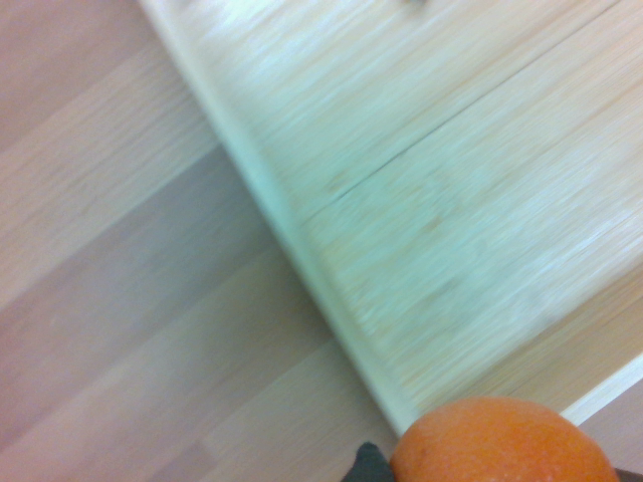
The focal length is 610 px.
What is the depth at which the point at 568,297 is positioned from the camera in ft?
0.79

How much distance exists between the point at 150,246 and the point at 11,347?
0.199ft

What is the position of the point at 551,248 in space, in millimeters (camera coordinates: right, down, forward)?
(89, 5, 239)

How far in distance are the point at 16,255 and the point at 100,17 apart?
0.297ft

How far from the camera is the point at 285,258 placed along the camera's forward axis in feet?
0.77

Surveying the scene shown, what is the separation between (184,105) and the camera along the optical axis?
8.89 inches

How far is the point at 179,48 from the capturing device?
0.22m

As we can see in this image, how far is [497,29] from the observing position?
229 mm

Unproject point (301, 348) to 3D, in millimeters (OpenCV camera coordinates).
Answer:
(-8, 44, 237)

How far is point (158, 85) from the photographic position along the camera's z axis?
0.23 m

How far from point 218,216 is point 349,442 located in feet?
0.34

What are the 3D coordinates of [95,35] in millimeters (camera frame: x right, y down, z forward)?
(-82, -72, 221)

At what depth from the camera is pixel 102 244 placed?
22.3 centimetres

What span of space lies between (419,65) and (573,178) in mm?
74

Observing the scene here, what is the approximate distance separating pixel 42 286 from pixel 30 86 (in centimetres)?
7.1

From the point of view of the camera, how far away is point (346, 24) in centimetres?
22.3

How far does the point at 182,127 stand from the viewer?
0.743ft

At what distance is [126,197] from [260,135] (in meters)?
0.05
